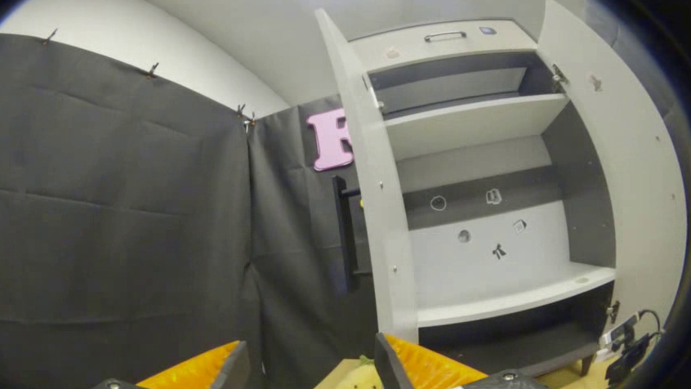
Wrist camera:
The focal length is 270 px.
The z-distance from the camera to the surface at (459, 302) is 591 mm.
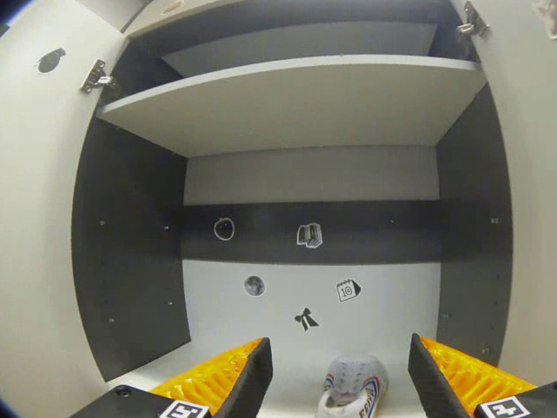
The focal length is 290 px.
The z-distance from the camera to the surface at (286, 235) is 468 mm.
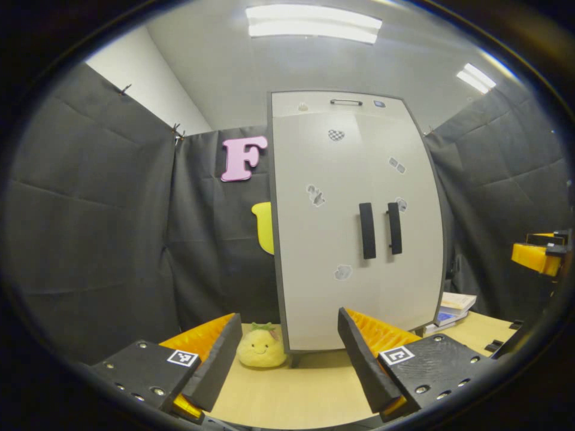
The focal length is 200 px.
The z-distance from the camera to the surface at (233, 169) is 1151 mm.
